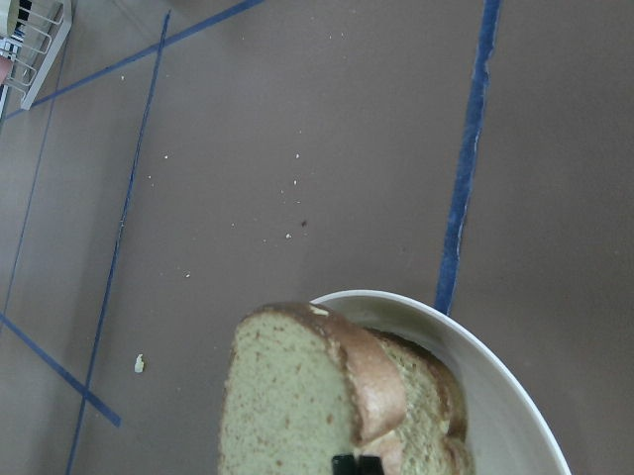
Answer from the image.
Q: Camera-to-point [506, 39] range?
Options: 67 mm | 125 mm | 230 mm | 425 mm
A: 230 mm
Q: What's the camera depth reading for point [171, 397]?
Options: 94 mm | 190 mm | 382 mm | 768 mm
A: 382 mm
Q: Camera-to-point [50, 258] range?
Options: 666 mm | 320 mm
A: 666 mm
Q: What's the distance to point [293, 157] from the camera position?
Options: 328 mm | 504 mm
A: 328 mm
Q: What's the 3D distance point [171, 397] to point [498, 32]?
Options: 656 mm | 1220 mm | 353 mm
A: 353 mm
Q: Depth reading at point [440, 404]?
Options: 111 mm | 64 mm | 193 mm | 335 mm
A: 193 mm
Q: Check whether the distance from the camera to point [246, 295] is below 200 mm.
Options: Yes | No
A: No
